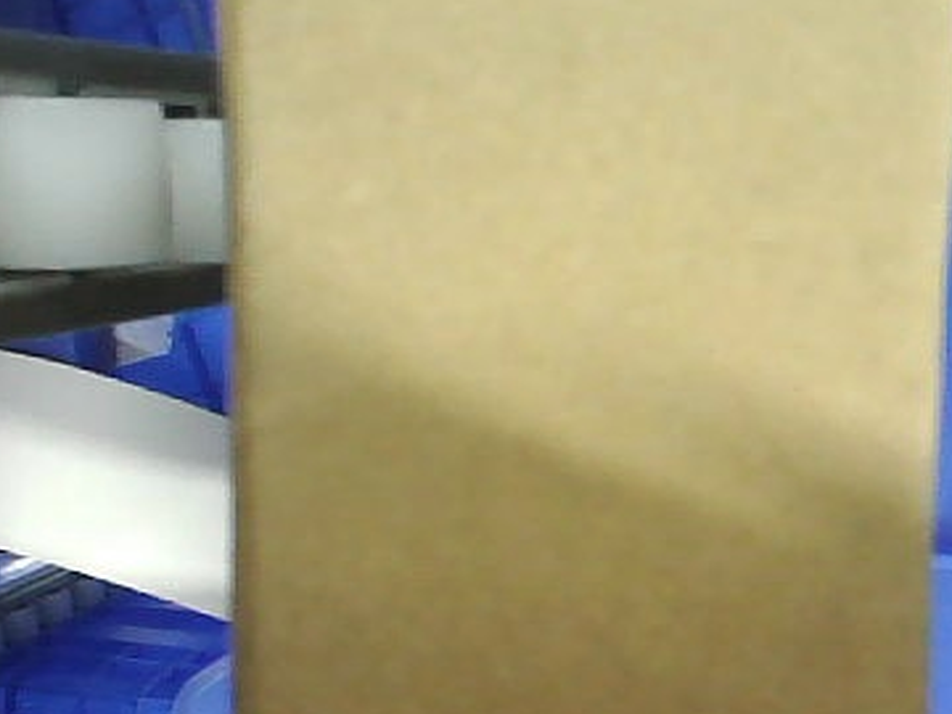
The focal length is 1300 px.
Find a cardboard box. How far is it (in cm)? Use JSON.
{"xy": [588, 548], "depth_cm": 8.8}
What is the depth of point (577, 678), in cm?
8.8
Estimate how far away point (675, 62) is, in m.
0.084
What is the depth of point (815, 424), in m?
0.086
